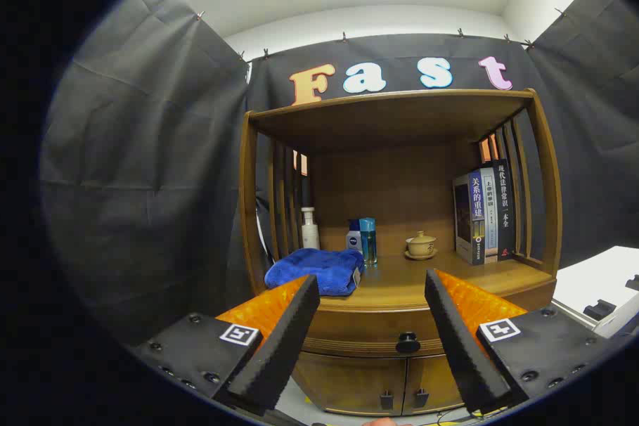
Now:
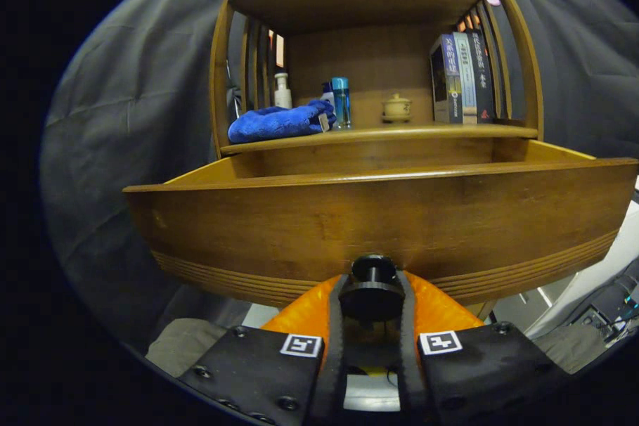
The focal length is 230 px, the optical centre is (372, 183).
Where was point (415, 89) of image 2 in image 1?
[438, 220]
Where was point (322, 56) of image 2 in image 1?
[345, 180]
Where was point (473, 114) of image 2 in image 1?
[494, 254]
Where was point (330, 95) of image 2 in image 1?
[356, 235]
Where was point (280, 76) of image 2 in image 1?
[307, 210]
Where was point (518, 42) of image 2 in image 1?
[547, 189]
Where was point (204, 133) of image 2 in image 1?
[222, 232]
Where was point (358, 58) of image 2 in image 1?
[382, 183]
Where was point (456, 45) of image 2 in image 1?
[482, 185]
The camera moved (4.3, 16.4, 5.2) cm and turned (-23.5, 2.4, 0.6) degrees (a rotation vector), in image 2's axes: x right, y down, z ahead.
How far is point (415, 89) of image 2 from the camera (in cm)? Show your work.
Same point in image 1: (438, 220)
Lens distortion: too large to triangulate
Estimated depth ≈ 63.4 cm
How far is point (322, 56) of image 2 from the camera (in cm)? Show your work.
Same point in image 1: (345, 180)
Lens distortion: too large to triangulate
Estimated depth ≈ 60.9 cm
